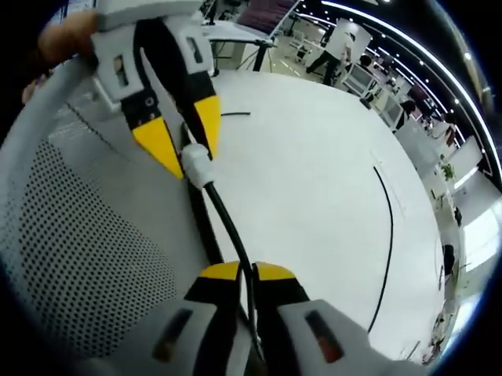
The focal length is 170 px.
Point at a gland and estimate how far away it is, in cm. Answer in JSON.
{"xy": [197, 160], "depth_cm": 9.9}
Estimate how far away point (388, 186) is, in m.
0.420
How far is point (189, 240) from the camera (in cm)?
21.6
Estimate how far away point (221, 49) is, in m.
2.066
